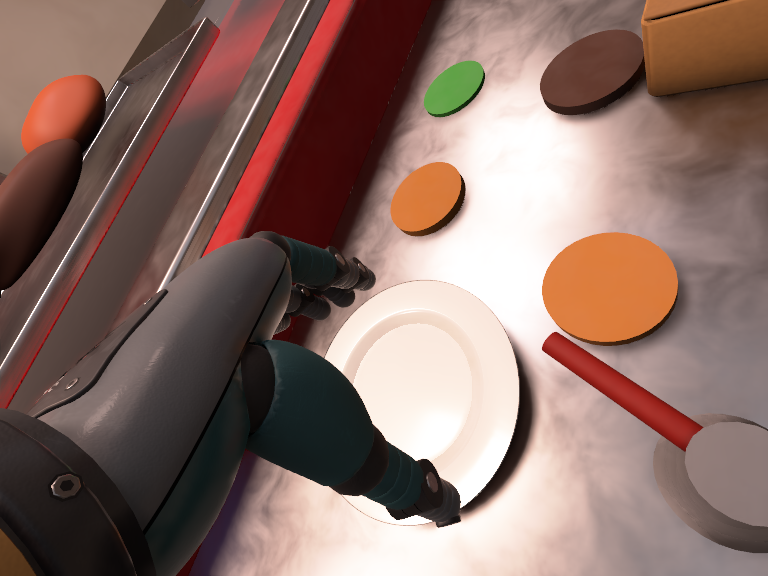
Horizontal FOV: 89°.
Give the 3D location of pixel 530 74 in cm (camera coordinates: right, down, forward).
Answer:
(19.8, -28.9, 52.7)

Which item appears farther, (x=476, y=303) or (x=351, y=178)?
(x=351, y=178)

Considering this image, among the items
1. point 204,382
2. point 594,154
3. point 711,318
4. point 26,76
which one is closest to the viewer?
point 204,382

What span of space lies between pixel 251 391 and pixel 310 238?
0.61m

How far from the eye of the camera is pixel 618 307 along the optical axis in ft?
1.12

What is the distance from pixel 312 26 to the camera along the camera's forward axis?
574 mm

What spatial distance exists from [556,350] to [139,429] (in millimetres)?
240

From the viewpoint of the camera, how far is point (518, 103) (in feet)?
1.70

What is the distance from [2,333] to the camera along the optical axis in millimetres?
798

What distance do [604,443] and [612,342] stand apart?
0.08 meters

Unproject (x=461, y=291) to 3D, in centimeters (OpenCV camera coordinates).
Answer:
(8.6, 0.4, 43.4)

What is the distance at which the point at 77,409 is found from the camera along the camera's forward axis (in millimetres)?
71

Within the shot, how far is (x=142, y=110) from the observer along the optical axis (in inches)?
34.38

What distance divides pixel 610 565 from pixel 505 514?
0.265 ft

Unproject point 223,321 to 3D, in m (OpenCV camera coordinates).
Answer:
(-0.039, 0.008, 0.094)

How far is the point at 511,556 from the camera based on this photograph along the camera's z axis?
1.066ft

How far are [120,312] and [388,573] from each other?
0.45 meters

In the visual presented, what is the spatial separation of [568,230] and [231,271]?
38.6cm

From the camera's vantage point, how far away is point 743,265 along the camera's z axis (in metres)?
0.31

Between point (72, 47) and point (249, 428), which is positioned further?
point (72, 47)

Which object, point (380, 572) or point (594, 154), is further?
point (594, 154)

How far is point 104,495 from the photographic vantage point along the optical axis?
0.06 meters

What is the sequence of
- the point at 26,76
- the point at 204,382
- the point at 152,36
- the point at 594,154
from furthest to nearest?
the point at 152,36 → the point at 26,76 → the point at 594,154 → the point at 204,382
